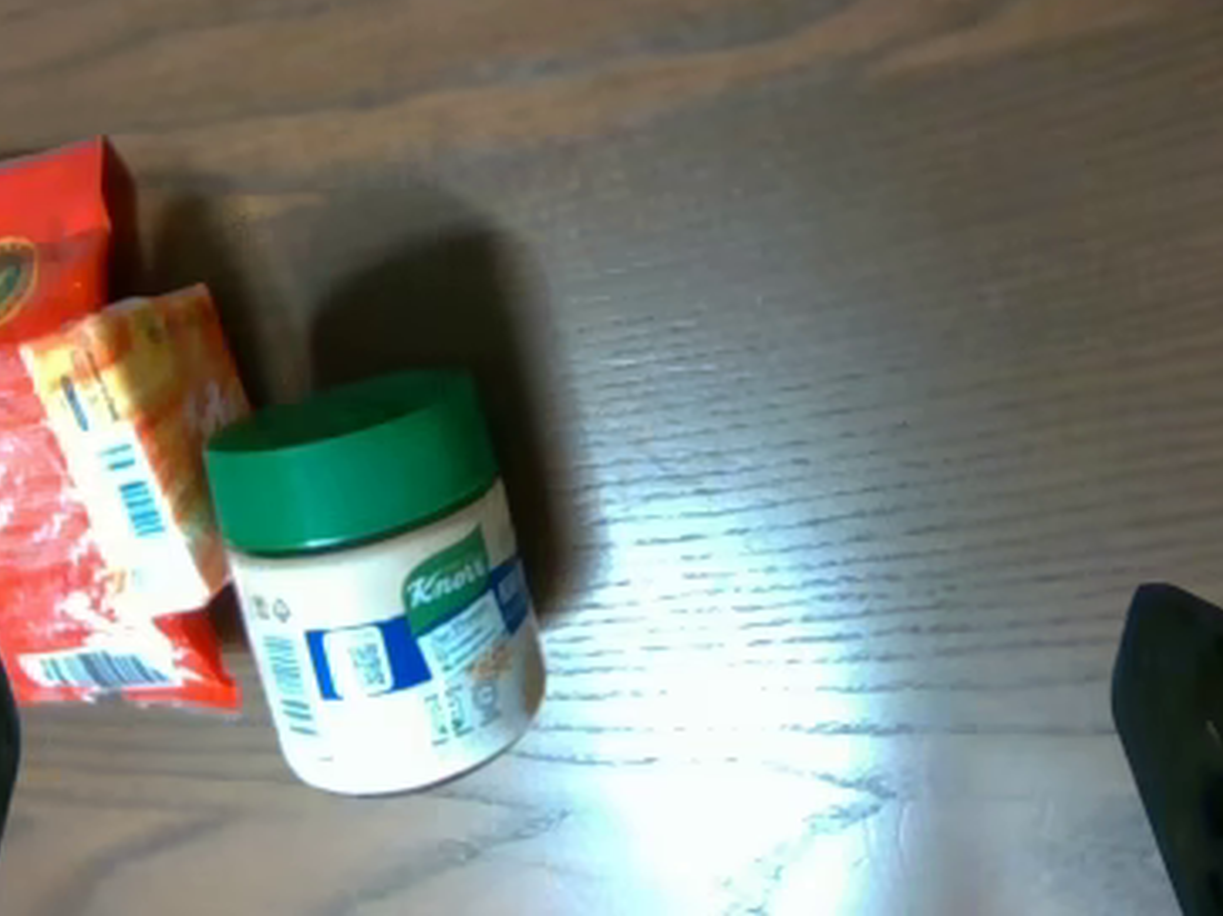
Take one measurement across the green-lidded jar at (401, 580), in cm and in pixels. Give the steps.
True size: about 6.2 cm
Opposite edges: (246, 623), (516, 550)
Size in pixels = sqrt((516 - 246)^2 + (623 - 550)^2) = 280 px
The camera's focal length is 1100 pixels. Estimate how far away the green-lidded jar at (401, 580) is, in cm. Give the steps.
Distance = focal length * true size / size in pixels = 1100 * 6.2 / 280 = 24.4 cm
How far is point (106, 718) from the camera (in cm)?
34.4
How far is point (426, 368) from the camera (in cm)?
28.7
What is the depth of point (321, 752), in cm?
24.1
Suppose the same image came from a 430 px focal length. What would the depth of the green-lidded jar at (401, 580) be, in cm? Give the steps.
Distance = focal length * true size / size in pixels = 430 * 6.2 / 280 = 9.5 cm
